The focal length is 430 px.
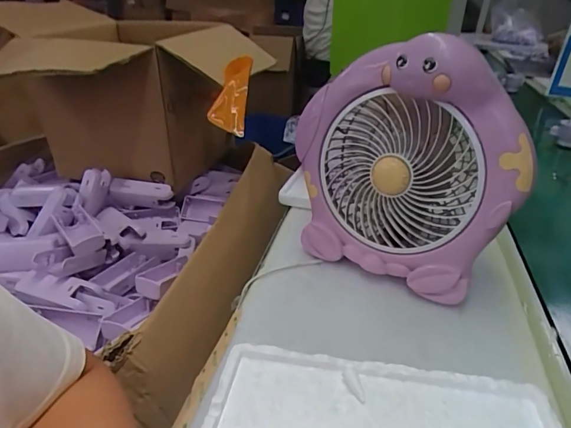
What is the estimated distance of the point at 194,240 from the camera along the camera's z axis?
715 mm

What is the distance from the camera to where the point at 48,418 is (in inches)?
10.68

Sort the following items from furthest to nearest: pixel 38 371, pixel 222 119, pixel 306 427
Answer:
pixel 222 119, pixel 306 427, pixel 38 371

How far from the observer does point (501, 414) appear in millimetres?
349

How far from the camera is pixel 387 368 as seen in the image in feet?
1.252

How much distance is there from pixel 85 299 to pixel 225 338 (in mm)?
214

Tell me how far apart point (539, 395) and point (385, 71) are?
1.105 feet

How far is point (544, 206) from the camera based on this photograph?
124.5 centimetres

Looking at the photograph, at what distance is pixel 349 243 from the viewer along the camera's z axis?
531 mm

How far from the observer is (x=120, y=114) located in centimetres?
69.0

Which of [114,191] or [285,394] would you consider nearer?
[285,394]

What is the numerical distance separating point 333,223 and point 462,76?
0.219m

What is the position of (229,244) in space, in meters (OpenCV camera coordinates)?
(-0.094, 0.051, 0.720)

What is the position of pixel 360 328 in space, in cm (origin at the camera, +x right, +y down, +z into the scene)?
(8.6, 13.2, 49.1)

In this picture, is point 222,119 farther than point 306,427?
Yes

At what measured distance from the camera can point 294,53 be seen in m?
2.141

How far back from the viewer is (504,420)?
0.346m

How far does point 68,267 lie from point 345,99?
412mm

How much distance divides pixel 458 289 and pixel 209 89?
453mm

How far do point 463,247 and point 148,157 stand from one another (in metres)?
0.511

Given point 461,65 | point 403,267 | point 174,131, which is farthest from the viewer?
point 174,131

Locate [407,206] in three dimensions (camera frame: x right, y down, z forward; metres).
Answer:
(0.137, -0.008, 0.481)

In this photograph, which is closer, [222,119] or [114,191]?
[222,119]
